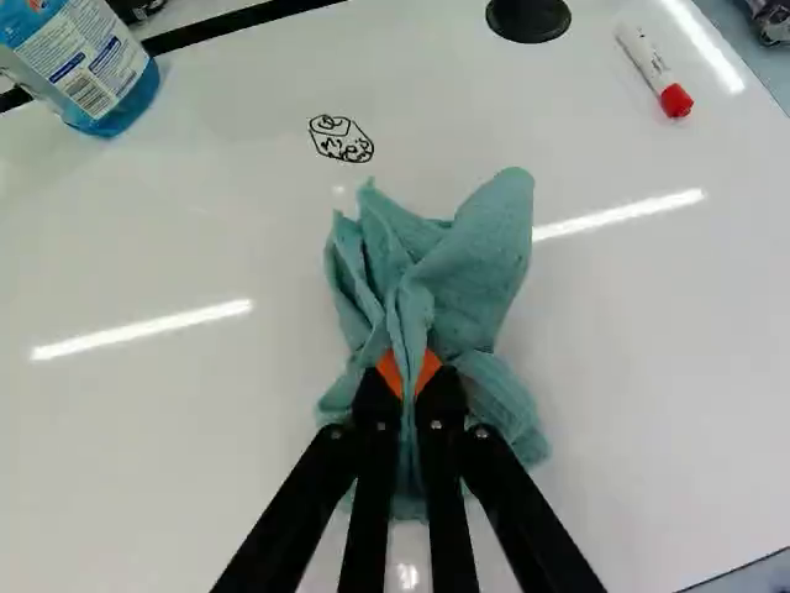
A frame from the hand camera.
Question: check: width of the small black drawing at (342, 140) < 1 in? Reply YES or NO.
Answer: NO.

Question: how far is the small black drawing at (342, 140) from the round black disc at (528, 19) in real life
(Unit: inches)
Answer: Somewhere around 10 in.

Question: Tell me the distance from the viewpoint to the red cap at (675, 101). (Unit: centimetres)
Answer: I'd estimate 25 cm.

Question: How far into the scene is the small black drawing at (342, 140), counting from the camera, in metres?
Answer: Close to 0.28 m.

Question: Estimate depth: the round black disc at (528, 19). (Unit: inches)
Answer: Depth: 12 in.

